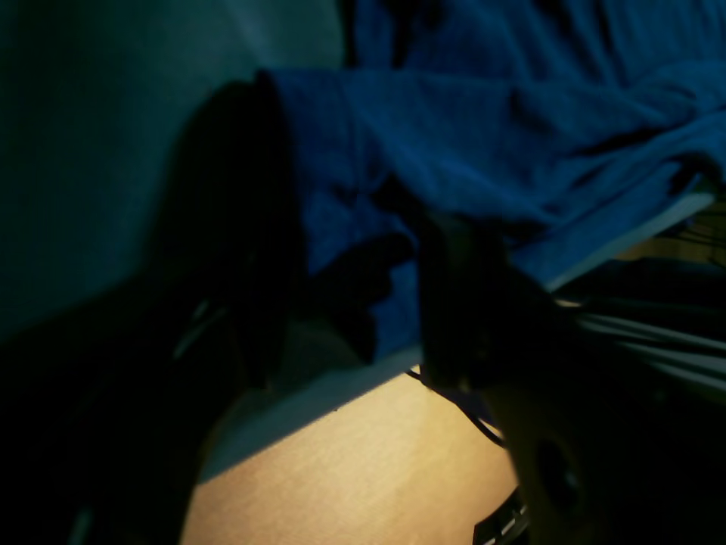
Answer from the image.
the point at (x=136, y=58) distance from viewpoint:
8.6 cm
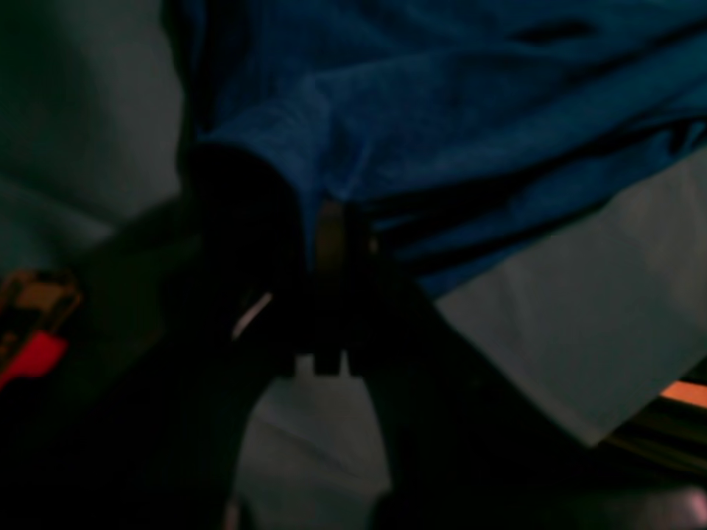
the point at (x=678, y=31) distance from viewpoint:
21.2 cm
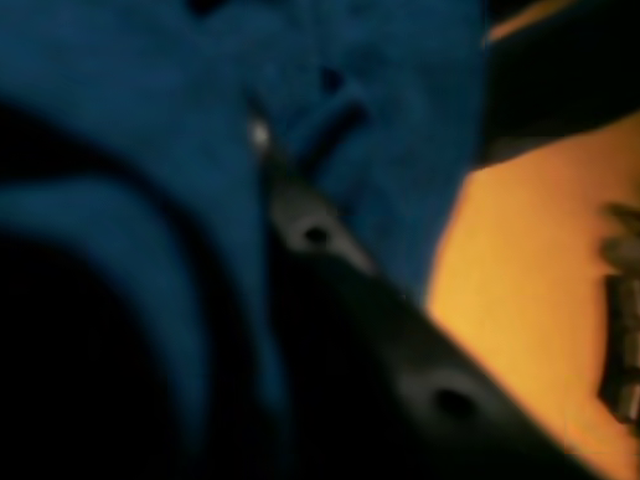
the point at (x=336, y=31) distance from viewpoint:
20.9 cm
